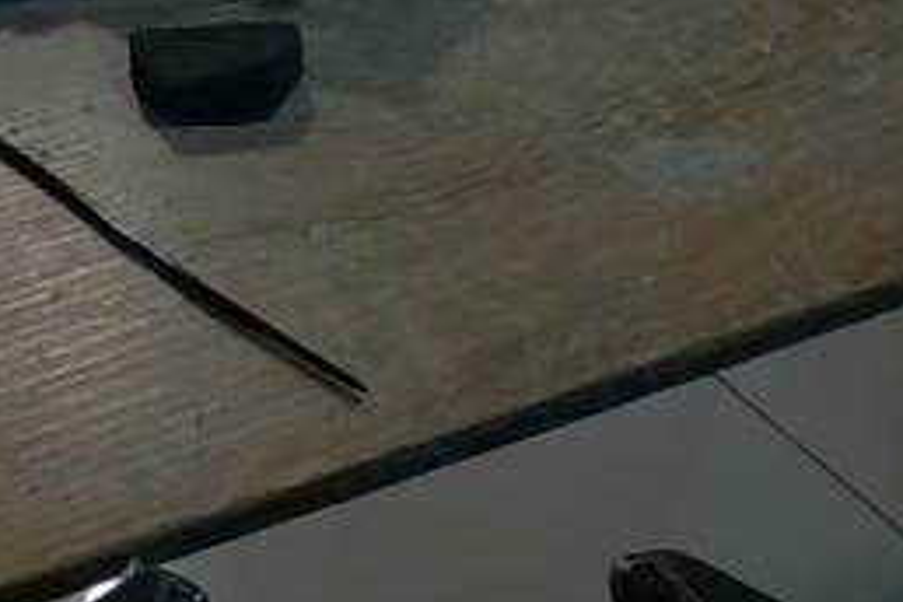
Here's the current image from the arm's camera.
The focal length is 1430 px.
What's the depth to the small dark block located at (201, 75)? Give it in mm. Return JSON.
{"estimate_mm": 275}
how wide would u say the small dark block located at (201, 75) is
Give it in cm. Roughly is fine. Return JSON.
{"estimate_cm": 2}
